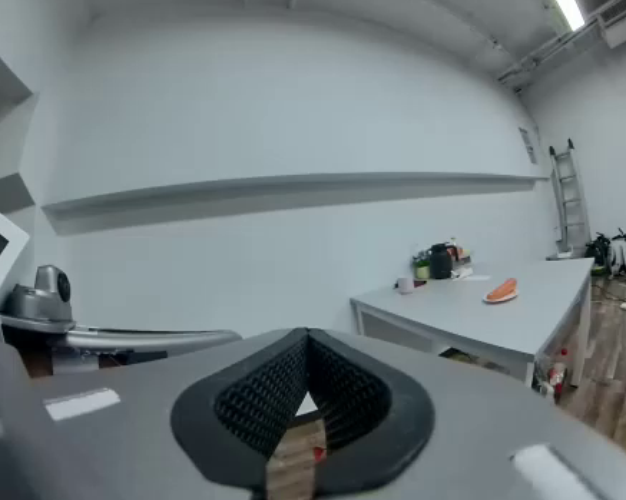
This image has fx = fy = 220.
Find out if point (497,212) is farther than 1 m from the camera

yes

Find which of point (313,305) and point (222,380) lies farther from the camera.

point (313,305)

How much distance lies between point (318,321) and point (284,146), point to point? I need it in meters. Roughly is fine.

approx. 1.0 m

Please tell me the depth of point (318,321) as seen from the camera. I need it in meters. Roughly is fine.

approx. 1.2 m

Camera distance of point (374,333)? I need it in meters. Roughly is fine.

approx. 1.3 m

